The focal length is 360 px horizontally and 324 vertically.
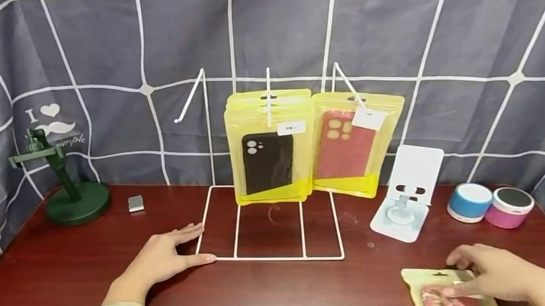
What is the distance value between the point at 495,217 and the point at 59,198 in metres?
0.842

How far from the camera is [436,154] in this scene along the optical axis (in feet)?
2.030

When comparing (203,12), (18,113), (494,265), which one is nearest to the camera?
(494,265)

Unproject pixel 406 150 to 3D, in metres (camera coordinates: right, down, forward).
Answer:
(0.225, -0.004, 0.630)

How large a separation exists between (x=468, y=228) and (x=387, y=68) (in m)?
0.353

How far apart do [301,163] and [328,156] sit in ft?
0.162

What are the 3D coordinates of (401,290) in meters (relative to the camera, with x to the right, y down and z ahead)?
(0.199, 0.236, 0.553)

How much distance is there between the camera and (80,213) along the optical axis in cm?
69.2

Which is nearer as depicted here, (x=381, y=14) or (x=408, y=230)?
(x=381, y=14)

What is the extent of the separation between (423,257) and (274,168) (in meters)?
0.308

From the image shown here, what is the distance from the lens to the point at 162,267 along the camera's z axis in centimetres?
54.1

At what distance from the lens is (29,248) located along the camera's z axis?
62.5cm

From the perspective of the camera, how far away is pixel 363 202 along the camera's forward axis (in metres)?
0.733

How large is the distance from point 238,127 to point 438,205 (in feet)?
1.478

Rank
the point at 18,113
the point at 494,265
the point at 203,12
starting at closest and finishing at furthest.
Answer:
the point at 494,265 < the point at 203,12 < the point at 18,113

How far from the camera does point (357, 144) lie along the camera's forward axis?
55.0 centimetres

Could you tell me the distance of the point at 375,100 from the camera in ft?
1.659

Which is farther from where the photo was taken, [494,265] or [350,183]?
[350,183]

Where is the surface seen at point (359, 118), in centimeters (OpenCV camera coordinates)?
(12.1, -5.3, 52.0)

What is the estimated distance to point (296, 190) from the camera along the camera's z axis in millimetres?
603

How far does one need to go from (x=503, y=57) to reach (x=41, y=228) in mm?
880

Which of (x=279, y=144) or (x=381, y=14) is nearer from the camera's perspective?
(x=279, y=144)

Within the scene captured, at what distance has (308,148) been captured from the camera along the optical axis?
54.4 centimetres
